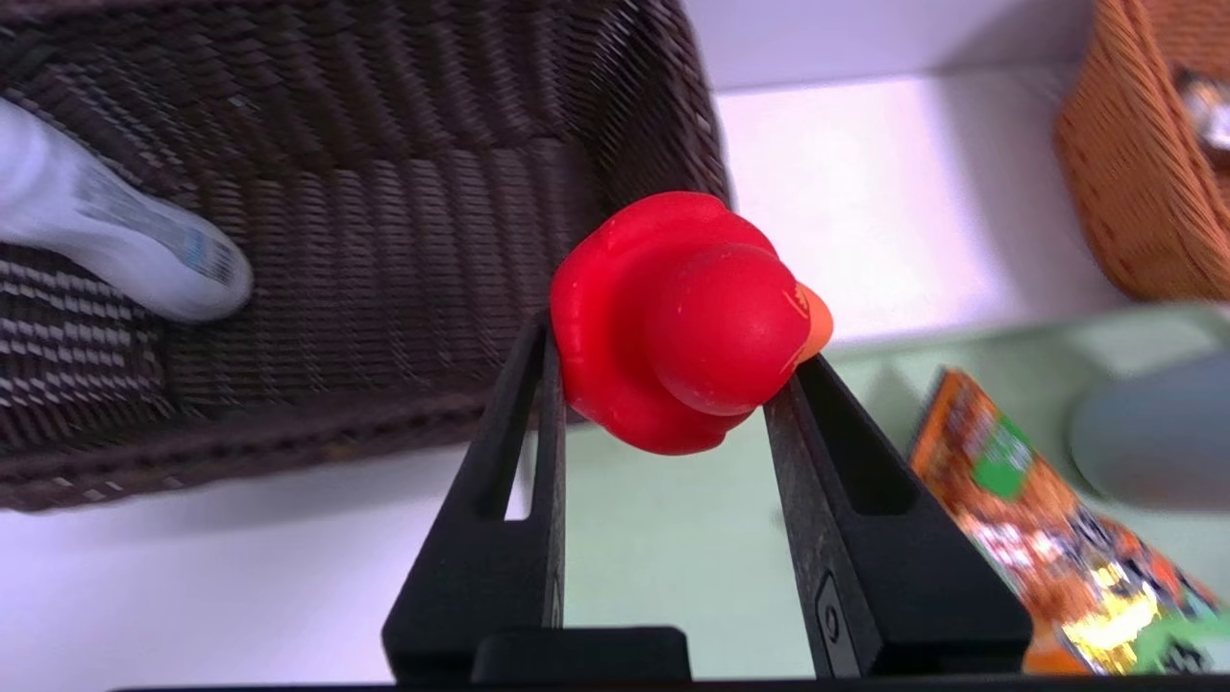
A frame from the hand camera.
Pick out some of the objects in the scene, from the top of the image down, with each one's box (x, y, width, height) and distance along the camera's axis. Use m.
dark brown wicker basket: [0, 0, 727, 510]; 0.334 m
orange wicker basket: [1055, 0, 175, 299]; 0.307 m
white plastic bottle: [0, 99, 253, 224]; 0.204 m
light green mat: [564, 305, 666, 374]; 0.298 m
colorful snack bag: [911, 371, 319, 303]; 0.245 m

